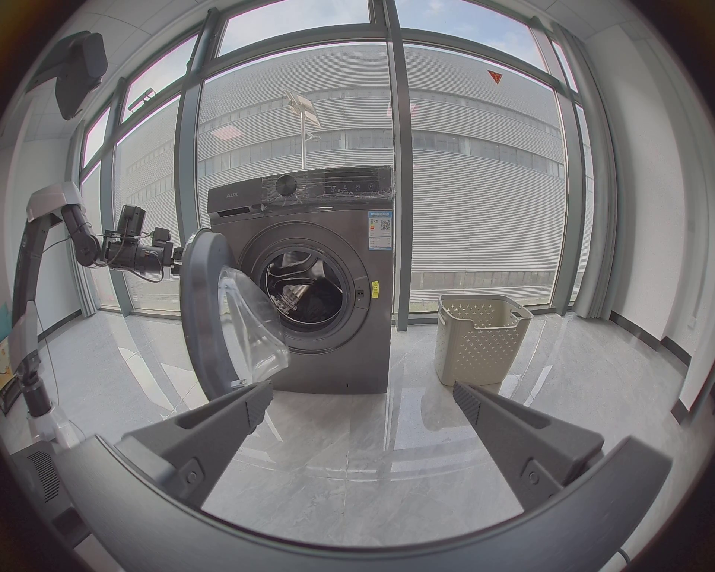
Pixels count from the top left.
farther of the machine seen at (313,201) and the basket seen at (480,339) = the basket
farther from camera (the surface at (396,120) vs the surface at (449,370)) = the surface at (396,120)
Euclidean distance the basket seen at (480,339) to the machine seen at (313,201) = 742 mm
